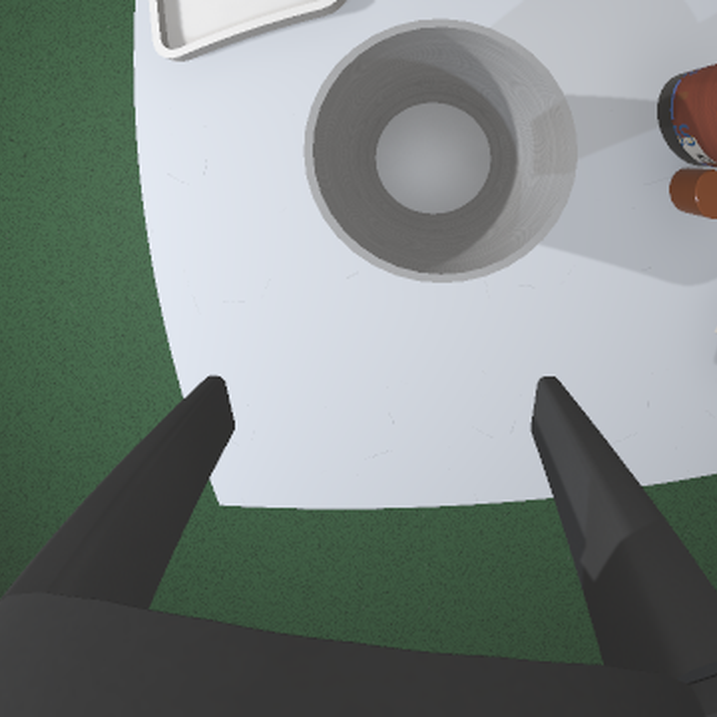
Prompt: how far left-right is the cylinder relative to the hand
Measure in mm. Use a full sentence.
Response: The left/right displacement of the cylinder relative to the tool tip is 155 millimetres right.

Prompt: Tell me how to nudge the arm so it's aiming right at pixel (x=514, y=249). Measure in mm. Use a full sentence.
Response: The alignment correction needed for pixel (x=514, y=249) in the gripper's own frame is 43 millimetres right and 28 millimetres up.

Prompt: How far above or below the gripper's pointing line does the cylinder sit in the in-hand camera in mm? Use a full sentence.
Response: The gripper's vertical error to the cylinder, expressed in its own frame, is 53 millimetres up.

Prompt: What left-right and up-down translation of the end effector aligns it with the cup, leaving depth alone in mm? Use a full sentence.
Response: Aiming the tool tip at the cup without moving forward requires 22 millimetres right and 62 millimetres up.

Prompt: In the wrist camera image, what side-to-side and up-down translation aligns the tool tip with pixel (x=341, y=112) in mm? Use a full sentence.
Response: In the plane at right angles to the fingers, the tool must move to align with pixel (x=341, y=112) by 17 millimetres left and 76 millimetres up.

